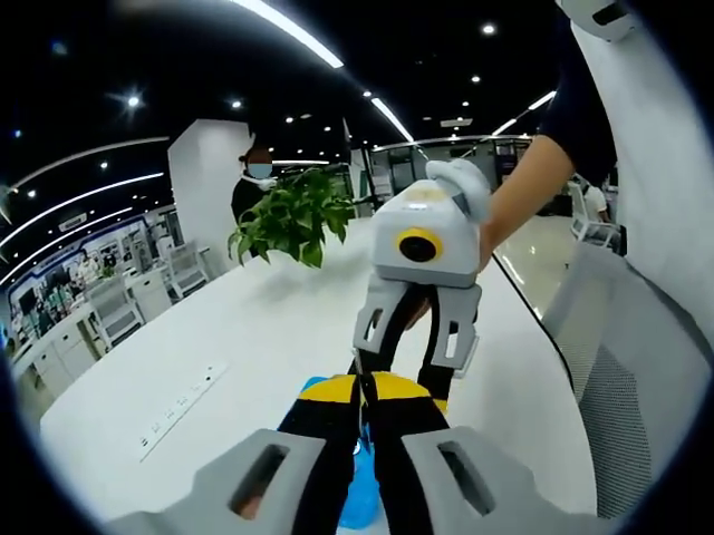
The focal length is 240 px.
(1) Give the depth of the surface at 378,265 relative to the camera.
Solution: 16.8 cm.
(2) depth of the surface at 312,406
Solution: 7.5 cm.
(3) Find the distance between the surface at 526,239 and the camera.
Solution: 307.5 cm.
